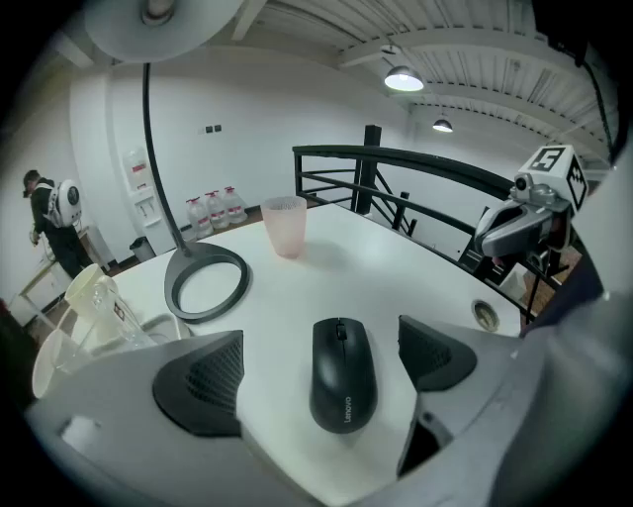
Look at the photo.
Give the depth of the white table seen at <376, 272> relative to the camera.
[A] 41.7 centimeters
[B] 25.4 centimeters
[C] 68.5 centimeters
B
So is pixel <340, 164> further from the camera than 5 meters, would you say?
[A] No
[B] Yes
A
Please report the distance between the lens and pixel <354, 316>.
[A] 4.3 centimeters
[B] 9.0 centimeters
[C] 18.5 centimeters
C
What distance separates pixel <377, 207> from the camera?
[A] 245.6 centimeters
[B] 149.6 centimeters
A
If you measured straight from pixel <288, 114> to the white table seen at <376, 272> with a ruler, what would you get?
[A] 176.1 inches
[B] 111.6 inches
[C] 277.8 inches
B
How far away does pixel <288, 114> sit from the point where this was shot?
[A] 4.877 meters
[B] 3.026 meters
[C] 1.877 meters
C
